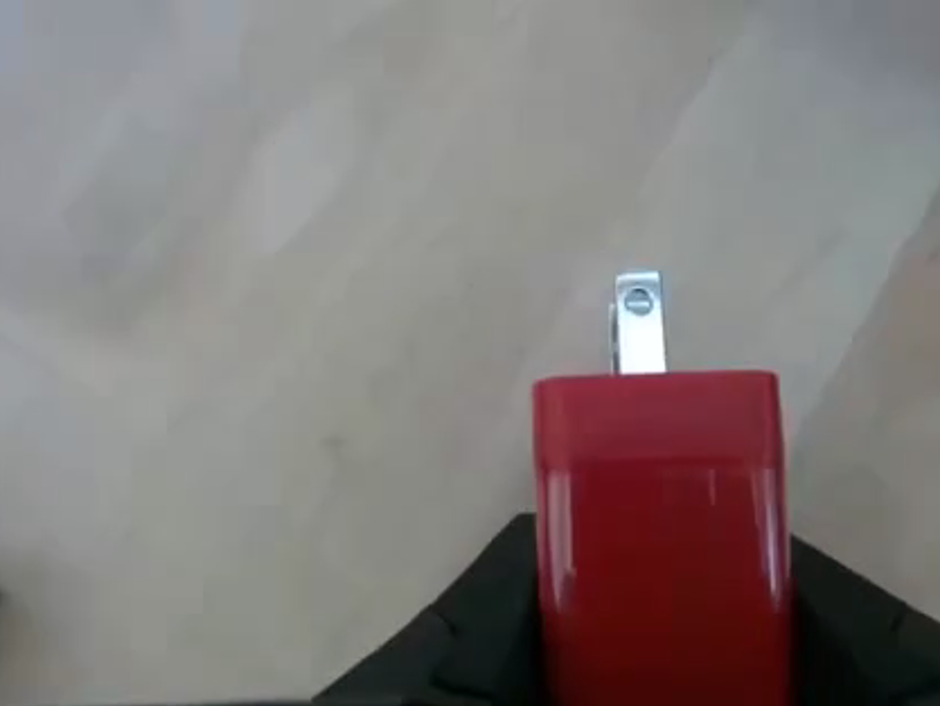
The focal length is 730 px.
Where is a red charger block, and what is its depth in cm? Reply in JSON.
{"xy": [659, 574], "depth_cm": 7.5}
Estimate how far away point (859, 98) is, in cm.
13.6
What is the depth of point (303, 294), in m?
0.132
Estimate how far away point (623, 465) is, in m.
0.077
